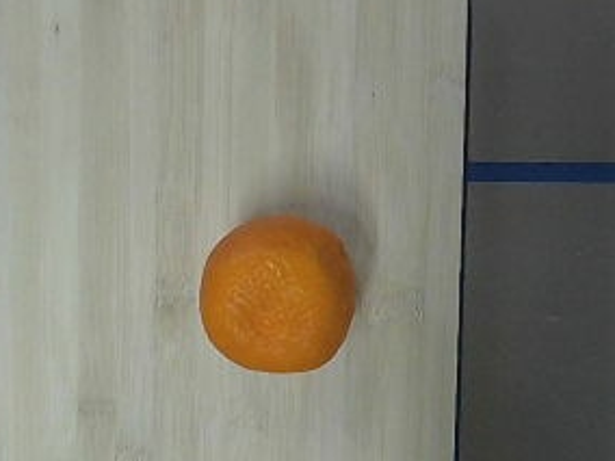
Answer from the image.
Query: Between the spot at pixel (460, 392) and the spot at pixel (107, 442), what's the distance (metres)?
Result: About 0.182 m, straight-line.
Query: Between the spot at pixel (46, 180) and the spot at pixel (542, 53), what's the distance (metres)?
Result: About 0.254 m, straight-line.
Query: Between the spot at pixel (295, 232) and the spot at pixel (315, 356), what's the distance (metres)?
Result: About 0.057 m, straight-line.
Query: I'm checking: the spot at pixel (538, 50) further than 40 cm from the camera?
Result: yes
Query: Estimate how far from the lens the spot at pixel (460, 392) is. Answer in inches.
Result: The spot at pixel (460, 392) sits about 20.2 in away.
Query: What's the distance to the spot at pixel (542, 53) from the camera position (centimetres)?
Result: About 49.2 cm from the camera.
